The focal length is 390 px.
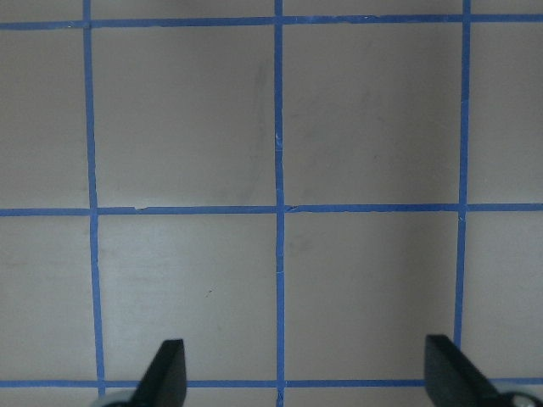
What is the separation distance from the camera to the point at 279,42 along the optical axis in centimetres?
49.9

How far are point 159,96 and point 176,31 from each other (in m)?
0.084

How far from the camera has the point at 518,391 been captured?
0.520 m

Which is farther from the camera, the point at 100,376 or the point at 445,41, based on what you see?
the point at 100,376

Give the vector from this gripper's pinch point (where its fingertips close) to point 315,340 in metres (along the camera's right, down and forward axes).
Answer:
(0.044, 0.122, 0.362)

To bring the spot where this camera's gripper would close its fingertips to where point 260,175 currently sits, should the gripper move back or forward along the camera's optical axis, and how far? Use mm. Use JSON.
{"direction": "forward", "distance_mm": 349}

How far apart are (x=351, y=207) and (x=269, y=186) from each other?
0.362 feet

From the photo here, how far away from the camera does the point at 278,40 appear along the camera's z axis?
1.635 feet

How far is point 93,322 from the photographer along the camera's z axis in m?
0.524

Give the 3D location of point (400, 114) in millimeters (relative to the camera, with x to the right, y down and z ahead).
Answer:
(163, -116, 503)

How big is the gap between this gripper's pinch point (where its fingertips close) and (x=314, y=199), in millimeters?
359

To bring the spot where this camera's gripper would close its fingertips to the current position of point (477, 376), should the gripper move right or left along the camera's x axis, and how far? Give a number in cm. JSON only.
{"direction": "right", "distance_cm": 4.8}

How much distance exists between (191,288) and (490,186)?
0.412 metres

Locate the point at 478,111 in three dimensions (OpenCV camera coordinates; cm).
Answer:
(26.2, -11.9, 50.2)

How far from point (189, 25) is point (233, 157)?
0.576ft

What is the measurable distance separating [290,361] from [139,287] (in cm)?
22.4

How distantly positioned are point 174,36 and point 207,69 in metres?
0.058

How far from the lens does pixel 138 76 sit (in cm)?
50.3

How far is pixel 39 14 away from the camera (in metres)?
0.498

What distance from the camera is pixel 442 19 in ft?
1.623

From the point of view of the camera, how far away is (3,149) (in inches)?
20.05

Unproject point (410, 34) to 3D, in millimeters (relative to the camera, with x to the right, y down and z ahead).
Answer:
(174, -216, 496)

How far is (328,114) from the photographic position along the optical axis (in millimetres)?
504
